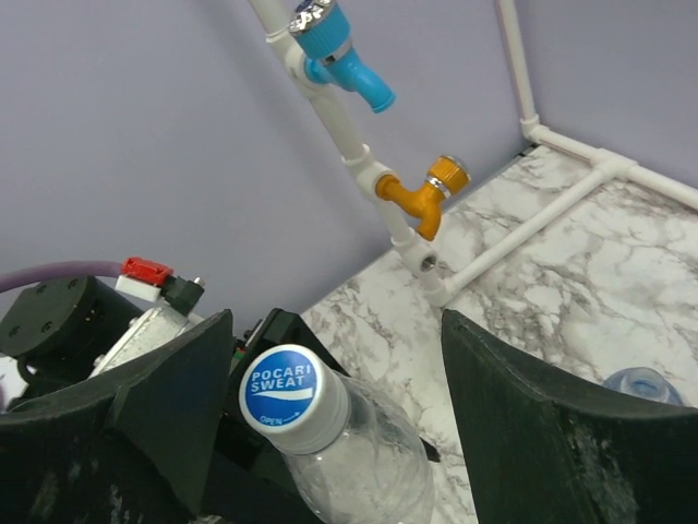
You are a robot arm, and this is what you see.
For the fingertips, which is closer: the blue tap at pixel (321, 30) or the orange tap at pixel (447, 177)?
The blue tap.

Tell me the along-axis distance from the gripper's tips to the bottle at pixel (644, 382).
Around 6.2 cm.

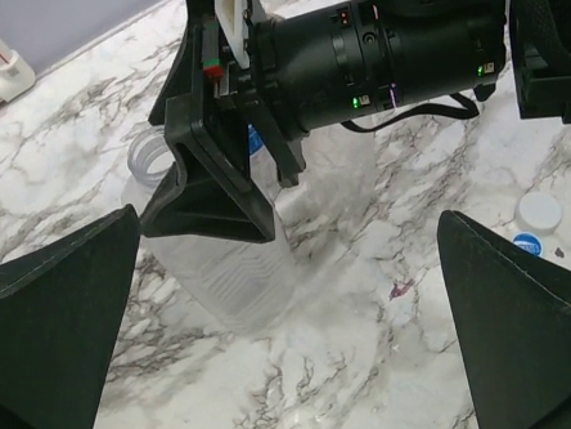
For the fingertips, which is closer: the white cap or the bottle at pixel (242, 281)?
The bottle.

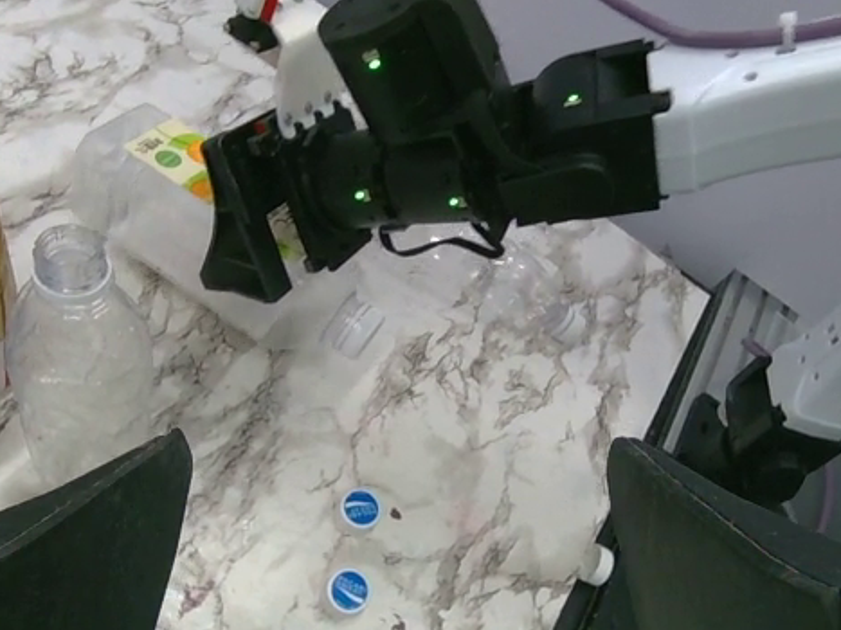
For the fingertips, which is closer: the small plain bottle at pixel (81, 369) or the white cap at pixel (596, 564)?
The small plain bottle.

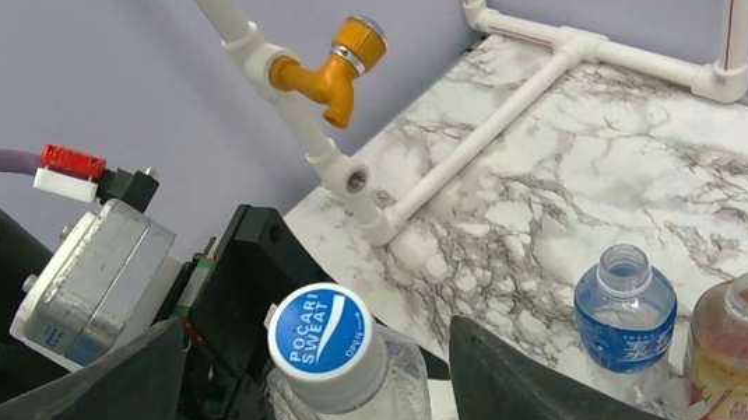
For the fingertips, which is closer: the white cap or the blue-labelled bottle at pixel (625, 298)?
The white cap.

